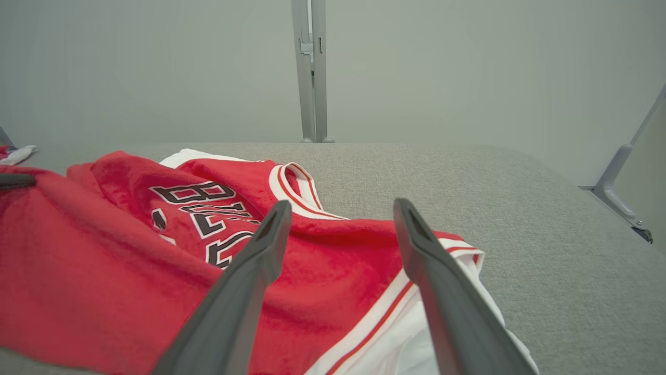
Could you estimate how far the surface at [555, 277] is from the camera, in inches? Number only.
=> 8.5
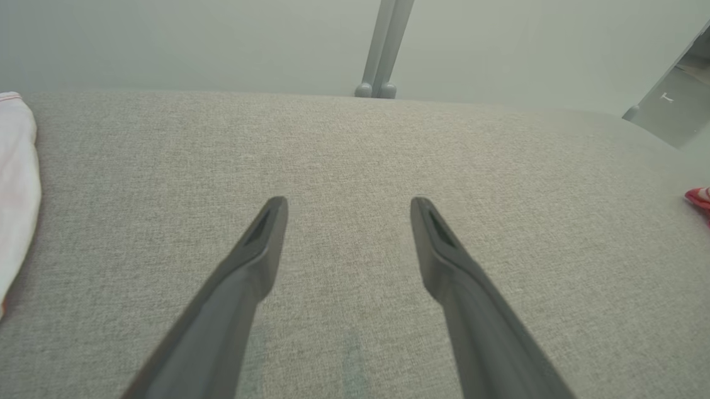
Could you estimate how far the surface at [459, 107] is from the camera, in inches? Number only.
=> 16.5
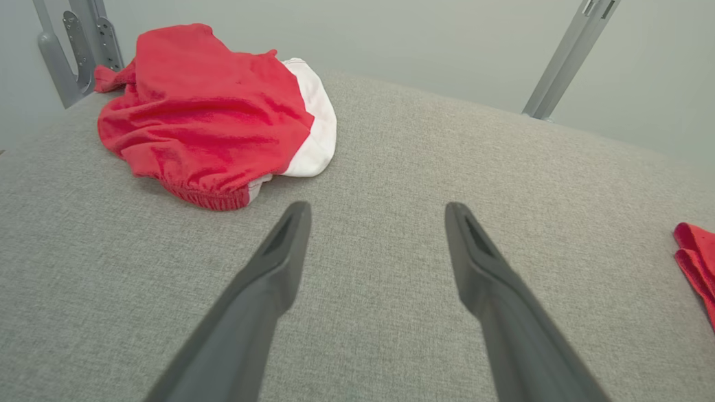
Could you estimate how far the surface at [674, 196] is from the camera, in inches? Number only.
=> 13.9
